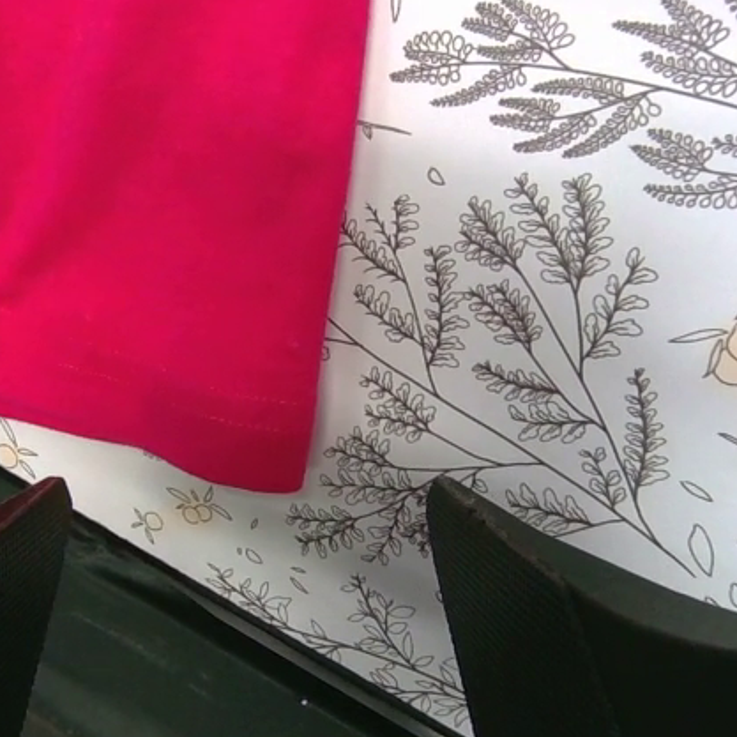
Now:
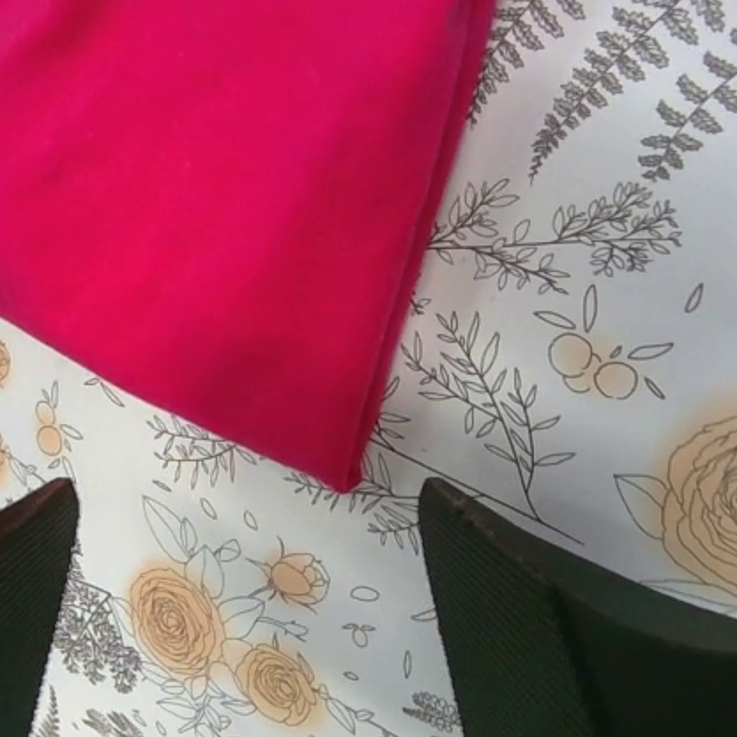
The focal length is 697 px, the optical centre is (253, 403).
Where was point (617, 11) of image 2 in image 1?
out of view
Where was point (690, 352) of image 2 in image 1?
out of view
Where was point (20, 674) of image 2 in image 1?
on the gripper
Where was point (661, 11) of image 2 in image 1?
out of view
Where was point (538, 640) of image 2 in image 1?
on the gripper
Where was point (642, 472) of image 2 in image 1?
out of view
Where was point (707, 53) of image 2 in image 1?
out of view
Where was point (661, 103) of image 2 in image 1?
out of view
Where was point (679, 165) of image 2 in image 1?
out of view
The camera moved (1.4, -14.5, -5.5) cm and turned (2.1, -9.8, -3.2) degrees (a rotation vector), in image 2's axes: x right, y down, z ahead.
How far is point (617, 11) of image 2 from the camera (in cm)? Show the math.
In image 1: out of view, so can't triangulate
Depth by eye ≈ 13.3 cm
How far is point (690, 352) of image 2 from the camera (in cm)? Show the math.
In image 1: out of view, so can't triangulate
Depth by eye ≈ 13.8 cm
